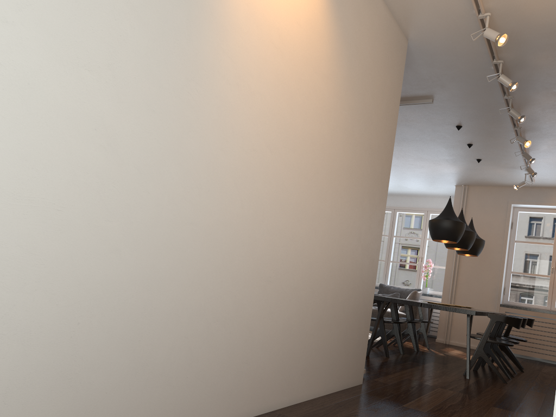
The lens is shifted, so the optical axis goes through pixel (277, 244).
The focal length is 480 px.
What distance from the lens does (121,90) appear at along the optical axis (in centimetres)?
162

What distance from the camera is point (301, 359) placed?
9.40 feet

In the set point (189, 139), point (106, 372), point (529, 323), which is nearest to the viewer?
point (106, 372)

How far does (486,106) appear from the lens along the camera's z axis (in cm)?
498

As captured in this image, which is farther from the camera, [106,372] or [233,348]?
[233,348]

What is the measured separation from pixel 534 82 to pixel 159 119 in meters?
3.87

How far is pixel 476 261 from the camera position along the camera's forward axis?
8.21 m

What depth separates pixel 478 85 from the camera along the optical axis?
14.9 feet

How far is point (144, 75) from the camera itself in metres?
1.69

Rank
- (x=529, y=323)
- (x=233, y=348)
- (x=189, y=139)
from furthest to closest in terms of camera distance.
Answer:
(x=529, y=323)
(x=233, y=348)
(x=189, y=139)

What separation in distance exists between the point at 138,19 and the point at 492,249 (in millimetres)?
7692

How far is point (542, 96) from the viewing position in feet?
15.0

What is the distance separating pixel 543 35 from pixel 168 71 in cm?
311

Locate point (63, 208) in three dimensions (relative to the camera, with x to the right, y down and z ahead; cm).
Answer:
(-66, -11, 148)

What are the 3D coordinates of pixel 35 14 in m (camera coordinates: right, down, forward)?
(-0.68, -0.65, 1.35)

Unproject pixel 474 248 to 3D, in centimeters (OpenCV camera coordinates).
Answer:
(269, 6, 658)

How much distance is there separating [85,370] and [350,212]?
6.96ft

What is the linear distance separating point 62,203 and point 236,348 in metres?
1.13

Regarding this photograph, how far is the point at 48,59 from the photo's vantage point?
139cm

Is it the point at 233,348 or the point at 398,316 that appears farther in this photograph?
the point at 398,316

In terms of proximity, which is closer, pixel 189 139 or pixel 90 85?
pixel 90 85

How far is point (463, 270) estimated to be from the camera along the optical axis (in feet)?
27.2

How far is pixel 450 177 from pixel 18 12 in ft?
25.2
